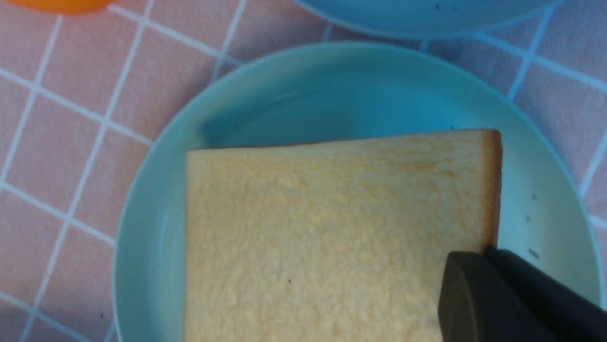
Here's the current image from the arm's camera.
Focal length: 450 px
Query: depth of point (312,18)
Use a full sentence.
Result: The z-distance from the camera to point (312,18) is 213 mm.
Query: For point (394,282) and point (123,221), which is farther from the camera? Use a full sentence.
Result: Looking at point (394,282) and point (123,221), the one further back is point (123,221).
Query: Along the viewing direction, how far away is point (309,195)? Use a full sentence.
Result: The range from the camera to point (309,195) is 129 mm.
Query: So how far is point (123,221) from point (139,204)? Use a full sentence.
Result: Point (123,221) and point (139,204) are 10 mm apart.
Query: What's the depth to point (139,204)? Use a full sentence.
Result: From the viewpoint of this photo, point (139,204) is 207 mm away.
Query: What's the range from the camera to point (173,320)? Use a full sentence.
Result: Point (173,320) sits 214 mm from the camera.
Query: From point (394,282), how far is point (312,18)? Use a full sentence.
Result: Point (394,282) and point (312,18) sit about 139 mm from each other.
Query: depth from camera for point (29,151)
Use a full sentence.
Result: Point (29,151) lies at roughly 235 mm from the camera.
